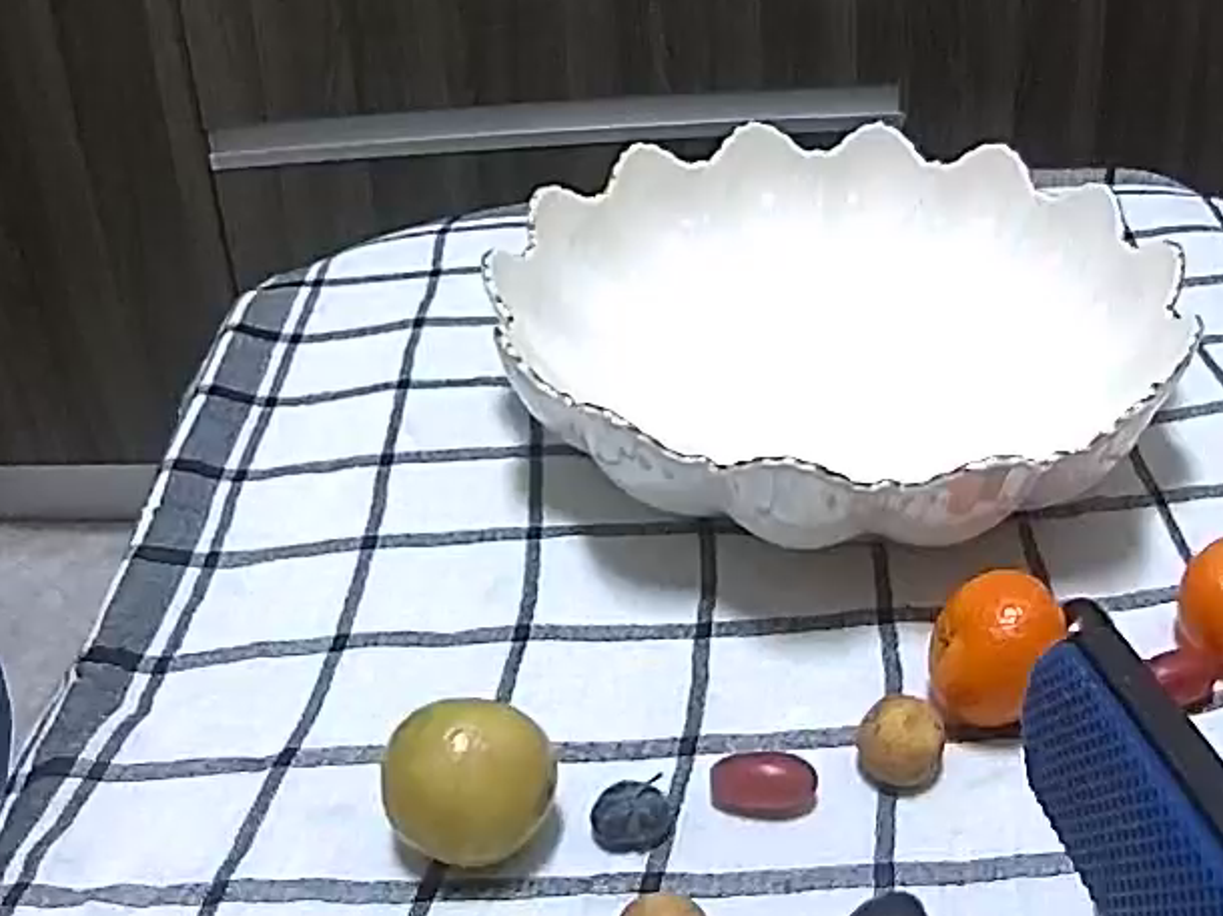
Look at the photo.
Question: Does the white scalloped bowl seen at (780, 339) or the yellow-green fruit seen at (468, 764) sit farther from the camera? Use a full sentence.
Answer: Between the white scalloped bowl seen at (780, 339) and the yellow-green fruit seen at (468, 764), the one lying at greater depth is the white scalloped bowl.

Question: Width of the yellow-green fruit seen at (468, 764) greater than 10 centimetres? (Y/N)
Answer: N

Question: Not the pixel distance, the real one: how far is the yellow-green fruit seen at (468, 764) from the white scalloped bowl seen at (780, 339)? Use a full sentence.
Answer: The Euclidean distance from the yellow-green fruit seen at (468, 764) to the white scalloped bowl seen at (780, 339) measures 29.4 centimetres.

